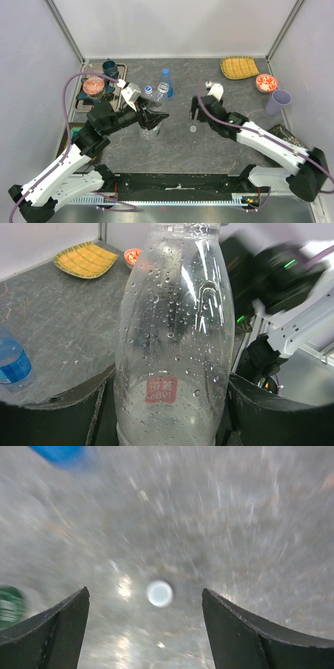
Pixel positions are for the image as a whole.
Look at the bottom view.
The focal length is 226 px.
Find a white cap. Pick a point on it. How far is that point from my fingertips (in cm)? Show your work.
Where the fingertips would meet: at (145, 594), depth ~ 14.9 cm
White cap: at (160, 593), depth ~ 29.5 cm
Ahead = object depth - fingertip depth = 29.5 - 14.9 = 14.6 cm
Right of the fingertips ~ 1.7 cm
Down from the fingertips ~ 1.9 cm
Total distance = sqrt(ahead**2 + right**2 + down**2) = sqrt(14.6**2 + 1.7**2 + 1.9**2) = 14.8 cm
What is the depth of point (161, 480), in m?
0.310
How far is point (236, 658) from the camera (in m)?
0.092
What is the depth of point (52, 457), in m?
0.271
